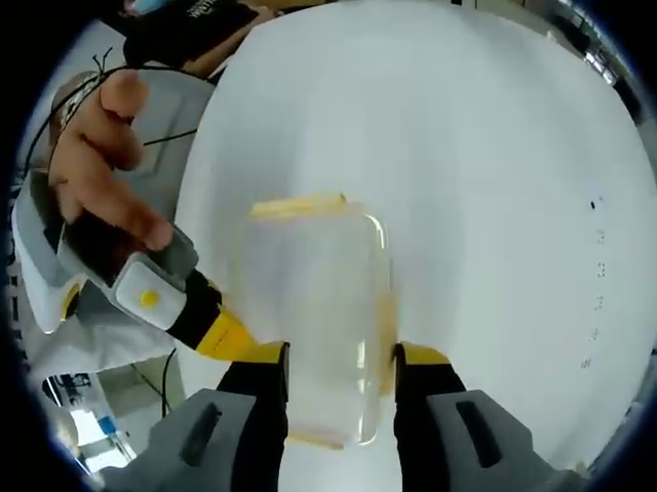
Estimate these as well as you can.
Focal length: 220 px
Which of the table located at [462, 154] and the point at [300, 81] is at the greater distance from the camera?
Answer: The point at [300, 81].
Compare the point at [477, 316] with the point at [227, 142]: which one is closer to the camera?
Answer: The point at [477, 316].
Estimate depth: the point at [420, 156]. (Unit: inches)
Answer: 7.4 inches.
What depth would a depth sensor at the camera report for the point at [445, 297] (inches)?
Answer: 6.8 inches.
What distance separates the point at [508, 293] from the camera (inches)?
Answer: 6.2 inches.
